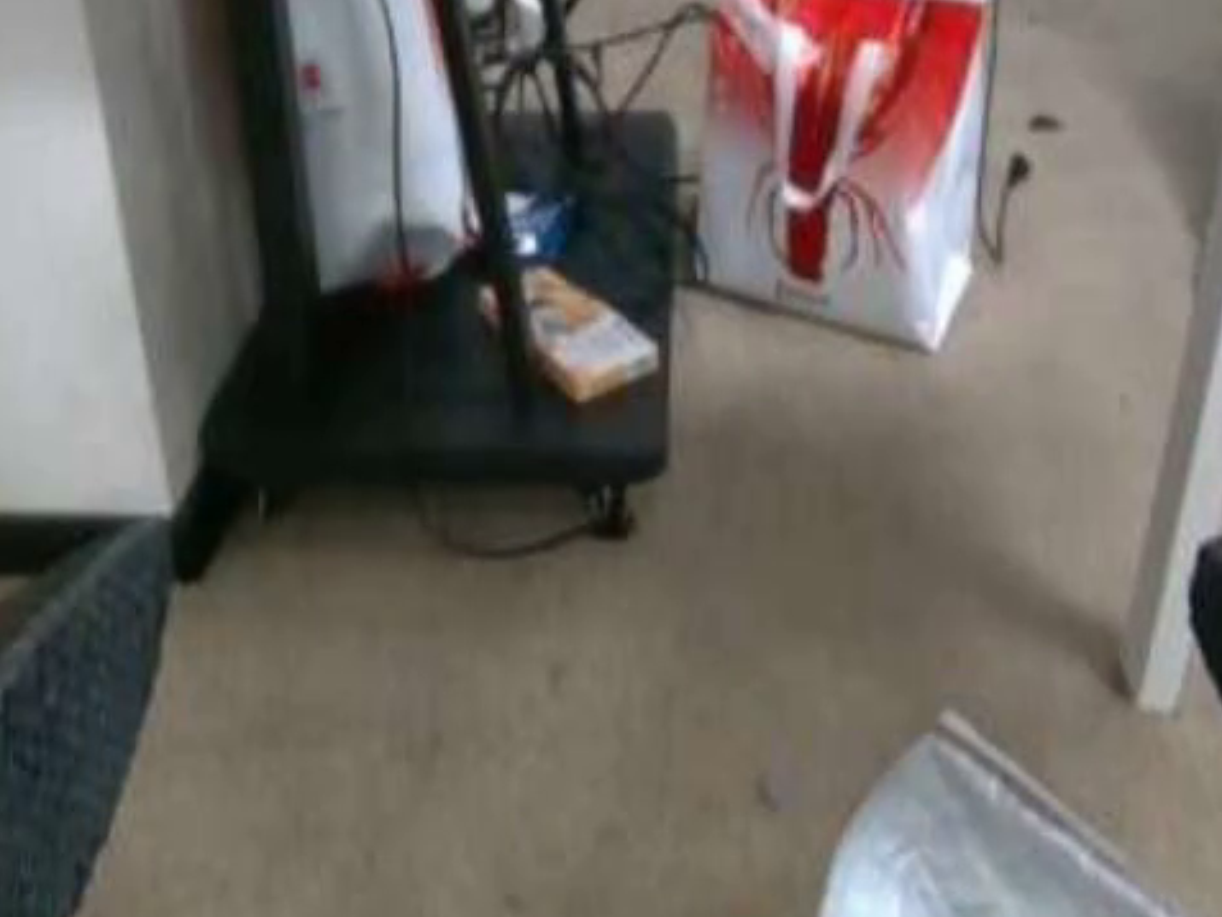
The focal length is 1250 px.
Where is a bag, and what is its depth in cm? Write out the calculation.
Location: (851, 39)
Edge pixels: (705, 120), (981, 145)
Size in pixels = √((981 − 705)² + (145 − 120)²) = 277 px
Physical size ≈ 30.0 cm
Depth = focal length × physical size / size in pixels = 1250 × 30.0 / 277 = 135.4 cm
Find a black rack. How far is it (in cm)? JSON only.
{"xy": [349, 385], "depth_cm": 119.1}
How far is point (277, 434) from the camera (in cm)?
114.0
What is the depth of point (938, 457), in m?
1.233
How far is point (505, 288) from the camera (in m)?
1.120
